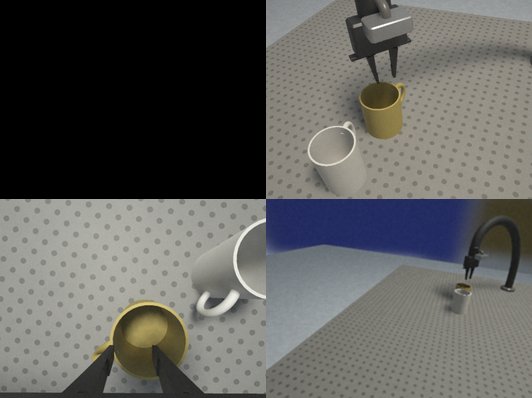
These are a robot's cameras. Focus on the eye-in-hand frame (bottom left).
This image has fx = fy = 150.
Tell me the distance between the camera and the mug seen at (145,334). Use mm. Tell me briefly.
Estimated at 240 millimeters.
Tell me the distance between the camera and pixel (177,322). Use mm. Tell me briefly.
Estimated at 171 millimeters.
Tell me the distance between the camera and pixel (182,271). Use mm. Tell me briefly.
Estimated at 241 millimeters.
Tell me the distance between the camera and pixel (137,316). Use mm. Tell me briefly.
Estimated at 240 millimeters.
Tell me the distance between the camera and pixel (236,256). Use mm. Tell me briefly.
Estimated at 137 millimeters.
